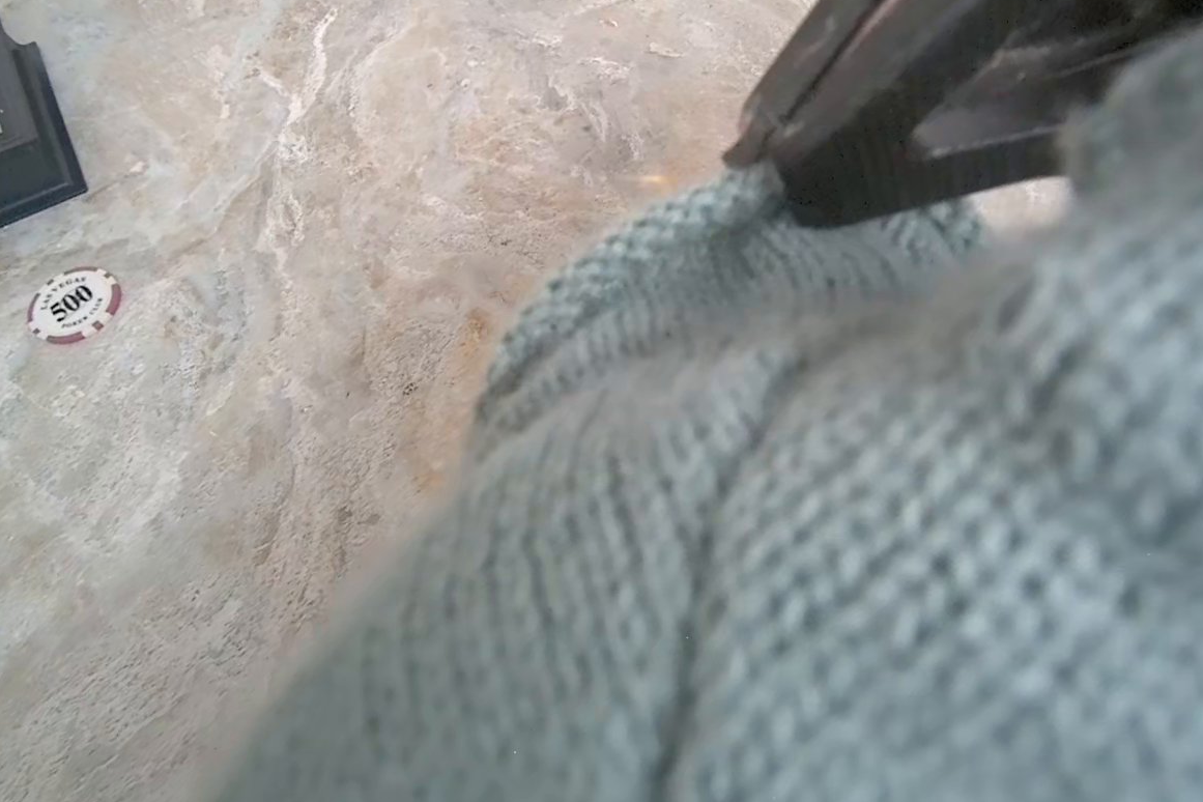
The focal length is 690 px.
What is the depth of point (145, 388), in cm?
33.3
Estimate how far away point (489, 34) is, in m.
0.455
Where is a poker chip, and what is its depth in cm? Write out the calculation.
Location: (75, 303)
Opposite edges: (29, 306), (118, 306)
Size in pixels = 118 - 29 = 89 px
Actual size ≈ 4.3 cm
Depth = focal length × actual size / size in pixels = 690 × 4.3 / 89 = 33.3 cm
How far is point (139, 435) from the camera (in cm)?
32.2
